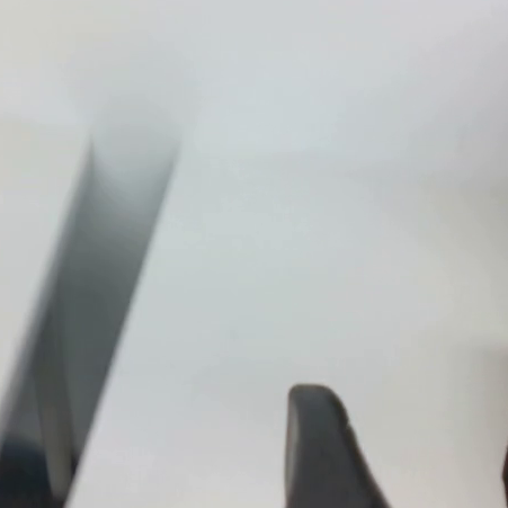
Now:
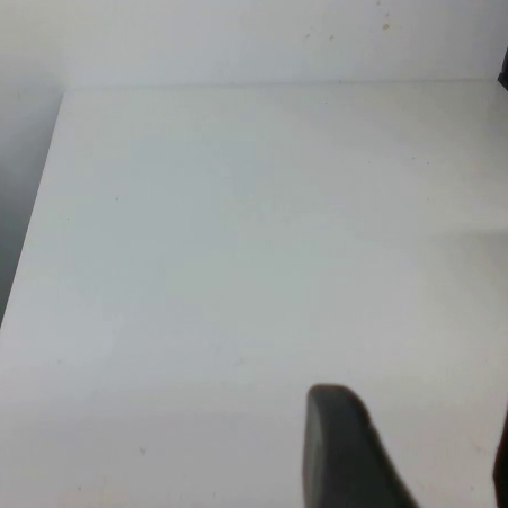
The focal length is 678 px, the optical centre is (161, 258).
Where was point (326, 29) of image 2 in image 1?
[412, 128]
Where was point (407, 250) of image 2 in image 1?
[429, 352]
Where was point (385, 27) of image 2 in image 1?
[465, 133]
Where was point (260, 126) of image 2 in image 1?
[339, 205]
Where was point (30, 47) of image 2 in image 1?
[161, 106]
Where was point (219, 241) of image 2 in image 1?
[283, 317]
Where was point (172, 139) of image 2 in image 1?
[264, 207]
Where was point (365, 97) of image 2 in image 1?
[436, 188]
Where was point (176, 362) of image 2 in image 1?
[234, 418]
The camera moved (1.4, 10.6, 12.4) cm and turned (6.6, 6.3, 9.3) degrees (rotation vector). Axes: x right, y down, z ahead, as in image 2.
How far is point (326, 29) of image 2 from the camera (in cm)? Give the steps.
In image 1: (412, 128)
Lens distortion: small
With the camera's turn undone = (412, 128) rotated by (-6.6, -6.3, -9.3) degrees = (310, 179)
Disparity in y = 179 − 29 = 150 px
Pixels from centre = 179 − 258 = -79 px
Depth = (focal length × move down − pixels from centre × move ahead) / disparity = (678 × 10.6 − (-79) × 12.4) / 150 = (7186.8 − (-979.6)) / 150 = 8166.4 / 150 = 54.4 cm
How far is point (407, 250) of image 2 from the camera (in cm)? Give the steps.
In image 1: (429, 352)
Lens distortion: small
With the camera's turn undone = (429, 352) rotated by (-6.6, -6.3, -9.3) degrees = (368, 390)
Disparity in y = 390 − 250 = 140 px
Pixels from centre = 390 − 258 = 132 px
Depth = (focal length × move down − pixels from centre × move ahead) / disparity = (678 × 10.6 − 132 × 12.4) / 140 = (7186.8 − 1636.8) / 140 = 5550 / 140 = 39.6 cm
